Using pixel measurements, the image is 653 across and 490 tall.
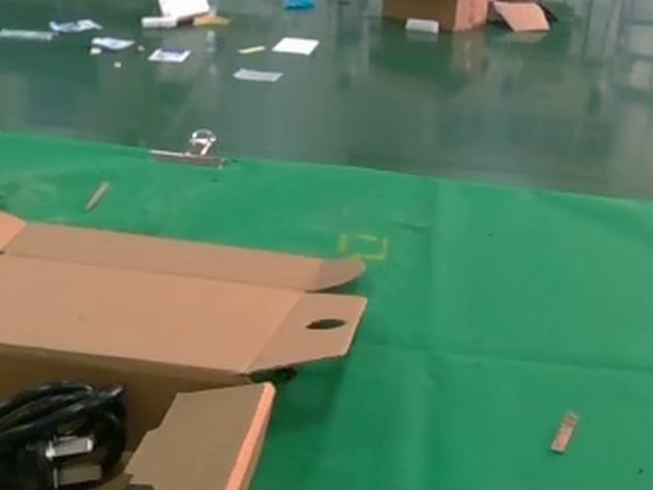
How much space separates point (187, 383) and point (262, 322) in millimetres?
81

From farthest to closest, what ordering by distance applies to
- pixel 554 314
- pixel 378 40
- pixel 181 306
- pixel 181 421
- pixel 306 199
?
pixel 378 40
pixel 306 199
pixel 554 314
pixel 181 306
pixel 181 421

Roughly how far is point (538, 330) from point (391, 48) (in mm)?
2994

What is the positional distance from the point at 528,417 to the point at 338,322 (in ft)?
0.415

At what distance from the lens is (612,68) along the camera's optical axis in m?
3.234

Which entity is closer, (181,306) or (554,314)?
(181,306)

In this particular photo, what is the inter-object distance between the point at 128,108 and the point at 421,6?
64.97 inches

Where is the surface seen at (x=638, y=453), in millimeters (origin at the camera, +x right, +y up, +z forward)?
(179, -119, 444)

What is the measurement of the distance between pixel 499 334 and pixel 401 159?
194.5 cm

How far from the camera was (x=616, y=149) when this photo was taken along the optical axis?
2579mm

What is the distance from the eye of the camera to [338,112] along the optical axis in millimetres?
2755

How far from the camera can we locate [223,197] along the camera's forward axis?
27.24 inches

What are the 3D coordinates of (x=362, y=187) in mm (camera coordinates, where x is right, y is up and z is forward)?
(34, 54, 718)

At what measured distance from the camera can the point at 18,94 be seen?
9.005 ft

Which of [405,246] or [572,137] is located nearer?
[405,246]

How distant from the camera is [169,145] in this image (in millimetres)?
2449

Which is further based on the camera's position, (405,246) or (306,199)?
(306,199)

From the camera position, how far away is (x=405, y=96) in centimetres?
292.5

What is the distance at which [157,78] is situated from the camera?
2.948 metres

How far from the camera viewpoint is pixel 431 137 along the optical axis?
261.2 cm

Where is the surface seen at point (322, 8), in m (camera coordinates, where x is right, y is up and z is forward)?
(-0.020, 1.198, 3.874)

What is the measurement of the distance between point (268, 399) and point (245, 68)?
280.4cm

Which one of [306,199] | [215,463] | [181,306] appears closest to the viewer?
[215,463]
